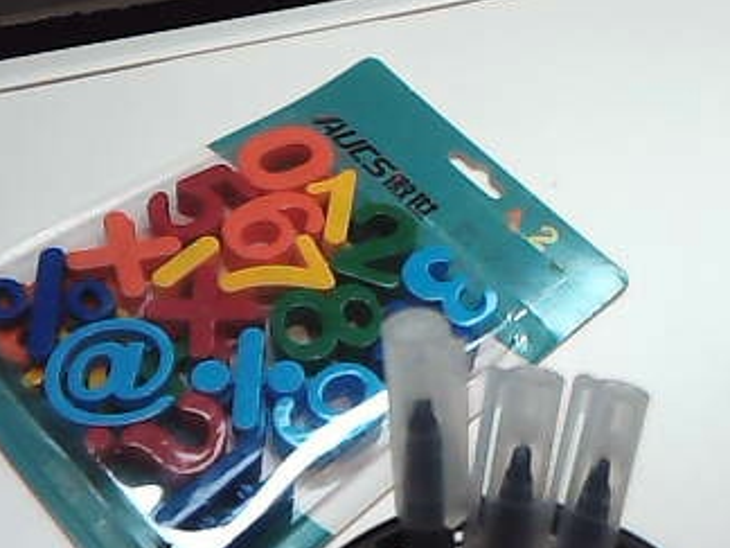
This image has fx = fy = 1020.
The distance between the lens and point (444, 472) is 16.5cm.
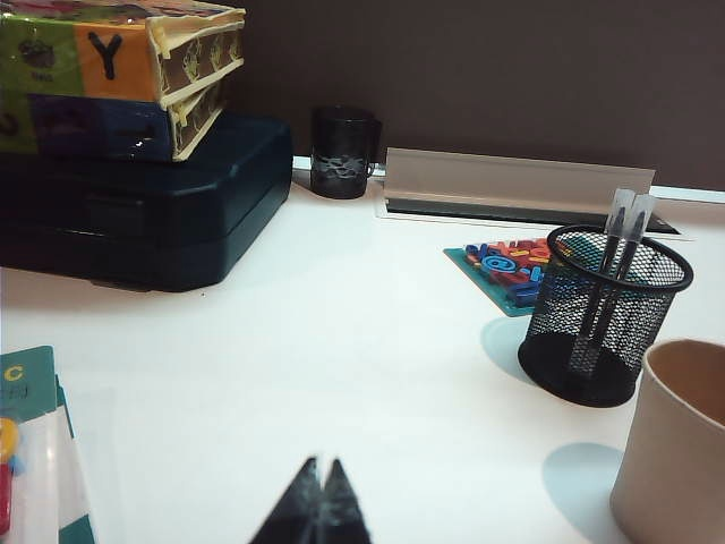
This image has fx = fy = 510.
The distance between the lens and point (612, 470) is 30.4cm.
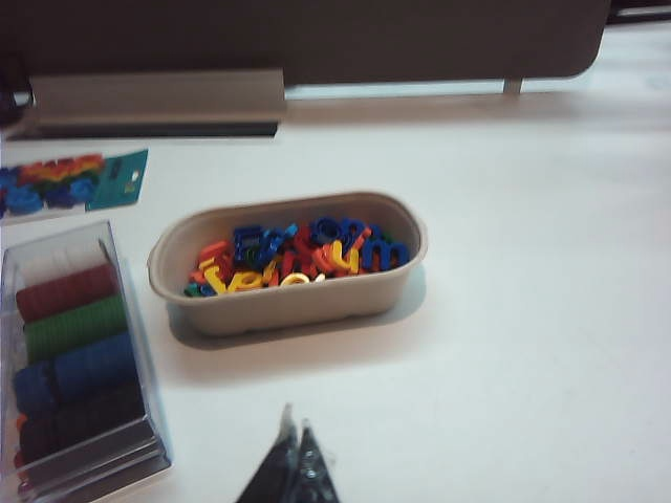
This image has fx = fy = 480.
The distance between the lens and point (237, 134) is 61.7cm.
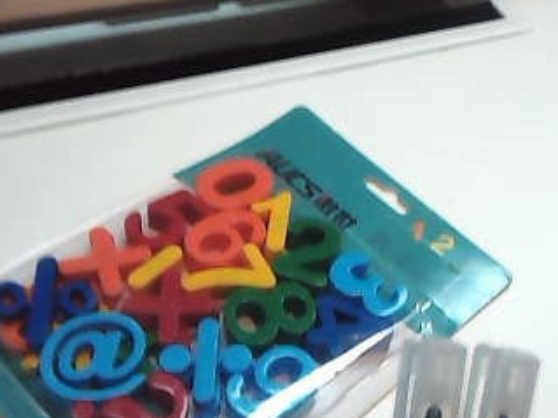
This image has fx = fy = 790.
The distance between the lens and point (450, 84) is 40.1cm.
